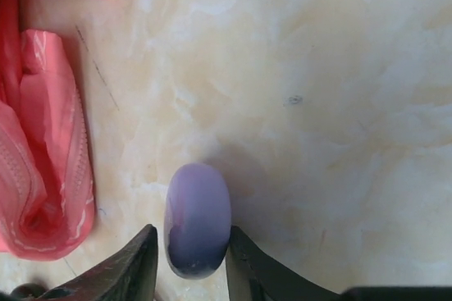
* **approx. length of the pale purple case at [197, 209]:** 4.8 cm.
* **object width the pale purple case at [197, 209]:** 2.9 cm.
